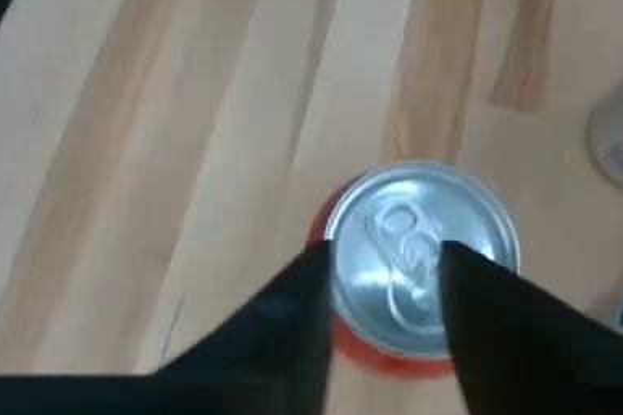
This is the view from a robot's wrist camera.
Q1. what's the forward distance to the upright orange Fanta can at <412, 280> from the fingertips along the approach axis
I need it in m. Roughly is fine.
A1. 0.03 meters.

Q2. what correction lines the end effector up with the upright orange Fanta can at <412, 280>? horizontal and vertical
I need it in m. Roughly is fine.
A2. Right 0.01 meters, then down 0.02 meters.

